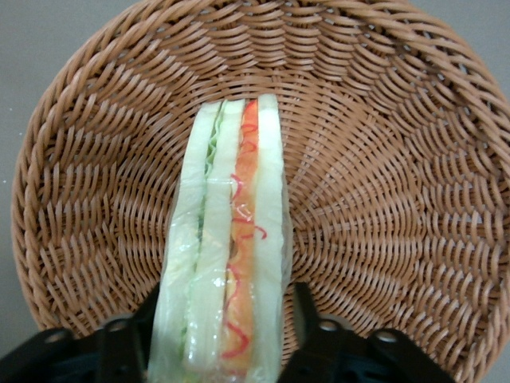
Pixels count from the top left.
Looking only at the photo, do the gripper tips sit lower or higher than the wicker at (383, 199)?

Lower.

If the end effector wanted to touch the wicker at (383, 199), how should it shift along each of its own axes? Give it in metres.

0.095 metres to the right, then 0.043 metres up, then 0.046 metres forward.

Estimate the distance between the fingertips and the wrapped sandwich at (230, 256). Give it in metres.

0.048 metres.

